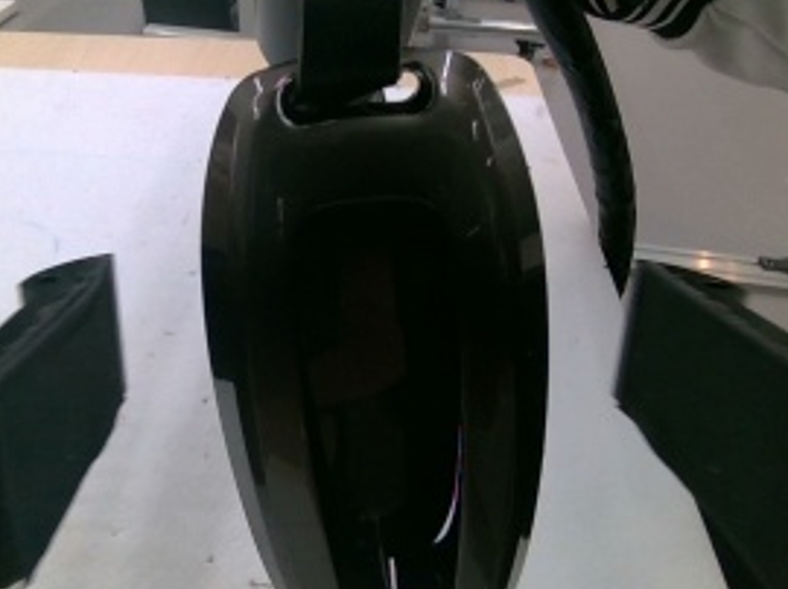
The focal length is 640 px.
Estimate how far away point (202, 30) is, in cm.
204.0
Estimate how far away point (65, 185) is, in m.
0.396
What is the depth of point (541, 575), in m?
0.224
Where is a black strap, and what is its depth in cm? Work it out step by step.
Pixel: (340, 33)
Edge pixels: (304, 7), (400, 10)
Span in the image = sqrt((400 - 304)^2 + (10 - 7)^2) = 96 px
Real span ≈ 1.1 cm
Depth = focal length * real span / span in the image = 640 * 1.1 / 96 = 7.3 cm
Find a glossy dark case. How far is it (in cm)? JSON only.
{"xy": [377, 281], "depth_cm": 8.9}
